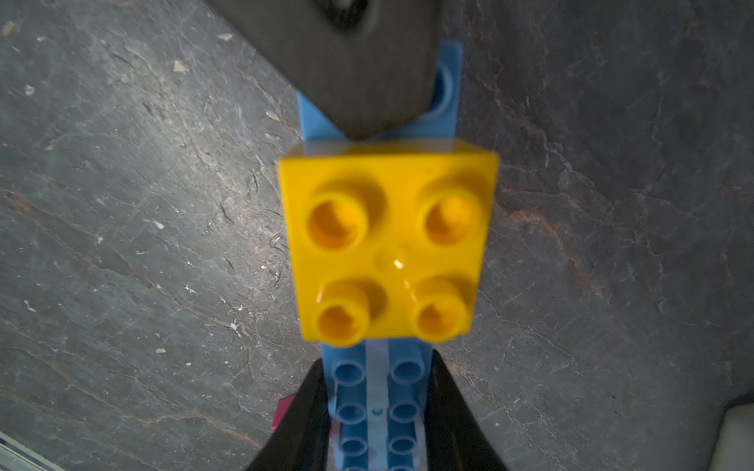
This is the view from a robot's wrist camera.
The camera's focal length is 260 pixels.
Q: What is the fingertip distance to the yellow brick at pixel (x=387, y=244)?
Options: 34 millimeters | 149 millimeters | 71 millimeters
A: 71 millimeters
